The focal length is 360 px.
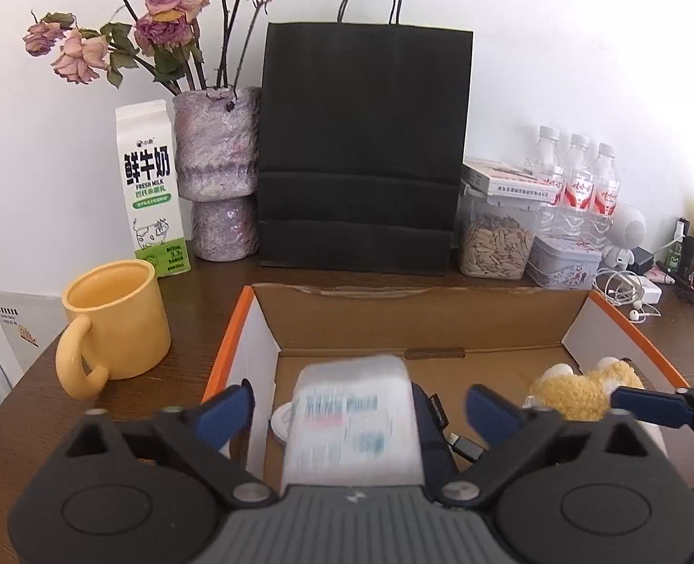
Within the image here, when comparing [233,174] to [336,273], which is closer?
[233,174]

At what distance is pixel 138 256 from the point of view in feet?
1.33

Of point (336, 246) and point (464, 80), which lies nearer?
point (464, 80)

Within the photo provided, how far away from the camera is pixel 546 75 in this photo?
16.93 inches

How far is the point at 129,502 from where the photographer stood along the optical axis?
47 mm

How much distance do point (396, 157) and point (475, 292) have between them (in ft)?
0.68

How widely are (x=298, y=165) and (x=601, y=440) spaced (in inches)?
16.60

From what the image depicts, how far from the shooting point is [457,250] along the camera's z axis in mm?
496

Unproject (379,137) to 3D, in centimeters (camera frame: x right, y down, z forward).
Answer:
(3.7, -17.4, 40.3)

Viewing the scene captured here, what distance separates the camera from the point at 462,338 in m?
0.31

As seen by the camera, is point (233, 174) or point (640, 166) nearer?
point (233, 174)

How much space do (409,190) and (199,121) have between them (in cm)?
27.6

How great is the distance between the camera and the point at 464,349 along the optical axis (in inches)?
12.55

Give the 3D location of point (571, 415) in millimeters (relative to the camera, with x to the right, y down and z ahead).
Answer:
(134, 78, 172)

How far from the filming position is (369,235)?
1.495 feet

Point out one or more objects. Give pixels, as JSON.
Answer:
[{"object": "cotton swab box", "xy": [354, 425]}]

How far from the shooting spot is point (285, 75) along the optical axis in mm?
375

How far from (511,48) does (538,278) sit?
359mm
